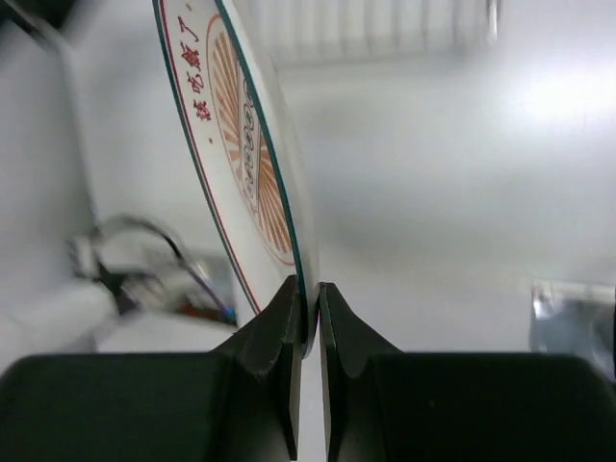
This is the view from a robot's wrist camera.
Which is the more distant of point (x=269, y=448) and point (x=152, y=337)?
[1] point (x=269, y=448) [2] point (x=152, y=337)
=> 2
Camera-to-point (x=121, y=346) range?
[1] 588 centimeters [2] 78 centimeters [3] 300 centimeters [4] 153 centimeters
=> 2
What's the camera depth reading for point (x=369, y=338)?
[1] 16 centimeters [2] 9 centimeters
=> 2
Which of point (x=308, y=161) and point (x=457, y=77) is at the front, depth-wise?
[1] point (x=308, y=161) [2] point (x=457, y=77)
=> 2
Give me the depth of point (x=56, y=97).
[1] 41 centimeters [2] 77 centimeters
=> 2
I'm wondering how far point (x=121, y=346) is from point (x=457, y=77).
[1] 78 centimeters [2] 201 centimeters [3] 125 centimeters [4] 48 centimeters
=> 1
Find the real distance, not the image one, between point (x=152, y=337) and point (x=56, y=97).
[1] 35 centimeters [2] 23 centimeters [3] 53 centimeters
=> 3
